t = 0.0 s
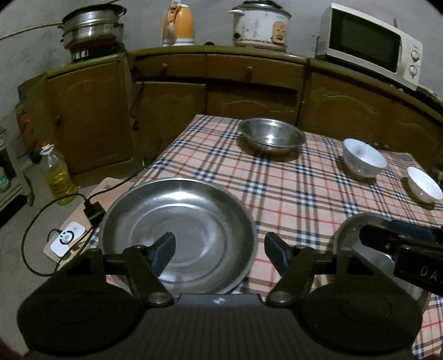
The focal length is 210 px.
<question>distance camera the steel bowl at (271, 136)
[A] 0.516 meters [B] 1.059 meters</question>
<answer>A</answer>
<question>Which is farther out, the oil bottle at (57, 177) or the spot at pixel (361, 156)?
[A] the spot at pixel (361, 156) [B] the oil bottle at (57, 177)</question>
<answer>B</answer>
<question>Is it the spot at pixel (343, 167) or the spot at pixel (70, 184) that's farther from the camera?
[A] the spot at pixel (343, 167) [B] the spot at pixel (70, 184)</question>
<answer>B</answer>
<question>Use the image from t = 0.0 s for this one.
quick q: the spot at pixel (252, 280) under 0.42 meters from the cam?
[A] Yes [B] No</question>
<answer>A</answer>
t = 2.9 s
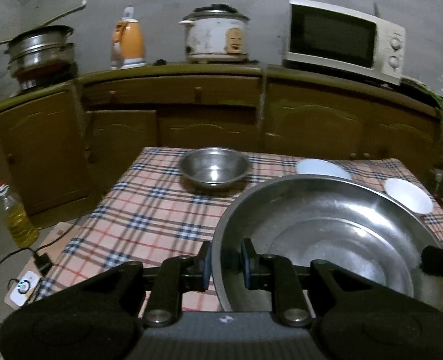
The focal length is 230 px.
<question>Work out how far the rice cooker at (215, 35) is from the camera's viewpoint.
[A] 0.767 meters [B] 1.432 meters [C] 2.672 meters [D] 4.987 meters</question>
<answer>A</answer>
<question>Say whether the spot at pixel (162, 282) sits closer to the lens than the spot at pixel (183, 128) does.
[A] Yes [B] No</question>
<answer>A</answer>
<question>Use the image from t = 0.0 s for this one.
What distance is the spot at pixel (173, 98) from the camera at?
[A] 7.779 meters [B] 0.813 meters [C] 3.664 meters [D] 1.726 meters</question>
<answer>B</answer>
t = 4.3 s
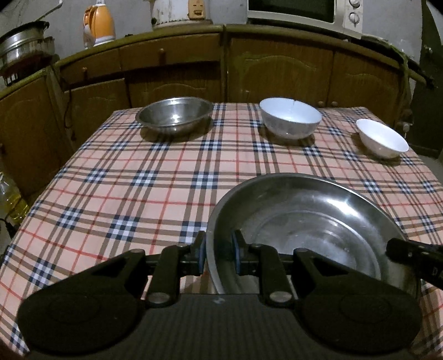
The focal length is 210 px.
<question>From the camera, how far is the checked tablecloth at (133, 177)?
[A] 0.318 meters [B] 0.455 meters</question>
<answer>A</answer>
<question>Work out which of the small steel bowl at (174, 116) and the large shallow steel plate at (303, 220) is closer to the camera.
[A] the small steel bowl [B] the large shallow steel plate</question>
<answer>B</answer>
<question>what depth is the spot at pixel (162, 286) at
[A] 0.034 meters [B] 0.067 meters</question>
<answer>B</answer>
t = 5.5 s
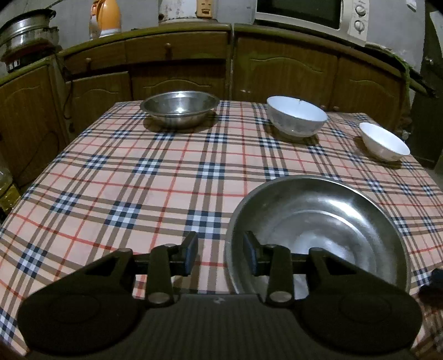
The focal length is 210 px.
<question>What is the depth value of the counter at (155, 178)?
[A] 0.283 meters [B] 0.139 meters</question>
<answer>A</answer>
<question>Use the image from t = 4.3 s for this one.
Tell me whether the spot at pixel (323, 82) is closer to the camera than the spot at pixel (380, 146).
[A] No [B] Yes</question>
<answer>A</answer>
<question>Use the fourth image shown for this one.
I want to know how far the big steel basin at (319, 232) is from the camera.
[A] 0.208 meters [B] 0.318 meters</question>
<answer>A</answer>
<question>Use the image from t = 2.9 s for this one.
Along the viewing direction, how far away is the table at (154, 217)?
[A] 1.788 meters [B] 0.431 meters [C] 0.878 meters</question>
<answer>B</answer>
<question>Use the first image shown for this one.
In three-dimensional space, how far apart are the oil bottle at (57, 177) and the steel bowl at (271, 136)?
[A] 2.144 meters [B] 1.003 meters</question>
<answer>B</answer>
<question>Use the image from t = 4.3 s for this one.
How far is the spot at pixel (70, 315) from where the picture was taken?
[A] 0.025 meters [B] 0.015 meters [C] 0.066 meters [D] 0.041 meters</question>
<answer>D</answer>
